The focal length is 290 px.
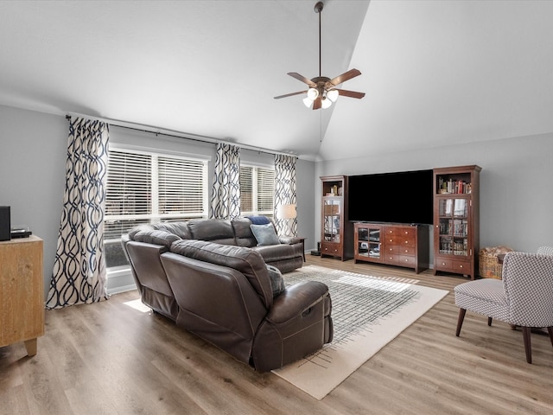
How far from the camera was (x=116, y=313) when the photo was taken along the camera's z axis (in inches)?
138

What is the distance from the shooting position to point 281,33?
371 centimetres

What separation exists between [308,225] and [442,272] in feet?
10.7

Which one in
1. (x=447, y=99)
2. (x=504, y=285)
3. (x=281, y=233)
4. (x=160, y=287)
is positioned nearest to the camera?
(x=504, y=285)

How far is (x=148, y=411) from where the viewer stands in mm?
1828

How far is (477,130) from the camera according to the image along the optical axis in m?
5.18

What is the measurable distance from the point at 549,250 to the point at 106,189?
555 centimetres

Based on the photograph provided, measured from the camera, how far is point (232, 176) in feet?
19.1

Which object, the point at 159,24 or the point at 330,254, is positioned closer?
the point at 159,24

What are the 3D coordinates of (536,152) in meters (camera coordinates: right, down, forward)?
(4.28, -0.90, 4.80)

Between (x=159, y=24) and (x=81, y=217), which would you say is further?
(x=81, y=217)

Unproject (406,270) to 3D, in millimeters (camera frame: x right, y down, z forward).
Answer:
(2567, 1237, 5746)

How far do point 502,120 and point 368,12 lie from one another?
291cm

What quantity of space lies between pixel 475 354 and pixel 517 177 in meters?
3.83

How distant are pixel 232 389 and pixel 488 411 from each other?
1.65 meters

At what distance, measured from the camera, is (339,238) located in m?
6.82

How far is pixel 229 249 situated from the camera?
222 cm

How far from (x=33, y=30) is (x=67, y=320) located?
3.04 meters

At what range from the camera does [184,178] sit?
209 inches

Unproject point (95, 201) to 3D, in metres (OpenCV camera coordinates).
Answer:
(-2.52, -0.09, 4.05)

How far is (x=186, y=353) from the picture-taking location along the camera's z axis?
99.7 inches

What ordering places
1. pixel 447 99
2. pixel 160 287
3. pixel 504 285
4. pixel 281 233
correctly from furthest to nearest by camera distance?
pixel 281 233, pixel 447 99, pixel 160 287, pixel 504 285
